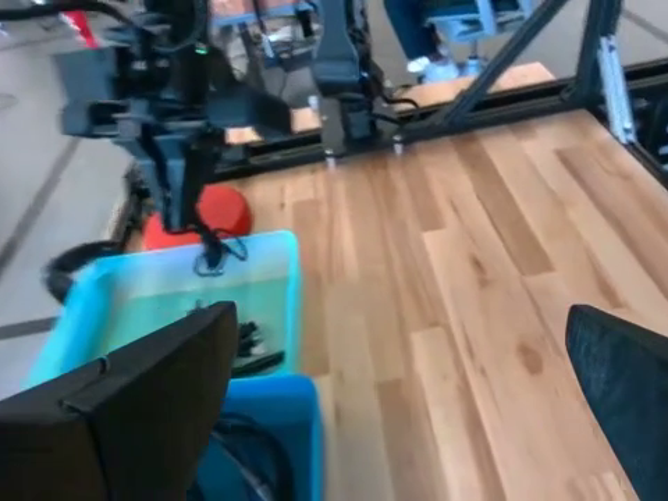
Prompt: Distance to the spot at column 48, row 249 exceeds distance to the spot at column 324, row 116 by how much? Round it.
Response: 152 centimetres.

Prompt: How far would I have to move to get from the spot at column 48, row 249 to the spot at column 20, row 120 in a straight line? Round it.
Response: 180 centimetres.

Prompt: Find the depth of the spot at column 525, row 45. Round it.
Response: 64 centimetres.

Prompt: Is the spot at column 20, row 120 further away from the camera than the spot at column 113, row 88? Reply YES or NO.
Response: YES.

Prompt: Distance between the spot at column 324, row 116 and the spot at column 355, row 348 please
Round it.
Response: 46 centimetres.

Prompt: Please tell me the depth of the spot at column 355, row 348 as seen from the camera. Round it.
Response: 48 centimetres.

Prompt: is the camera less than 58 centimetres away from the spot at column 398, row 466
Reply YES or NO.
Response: YES.

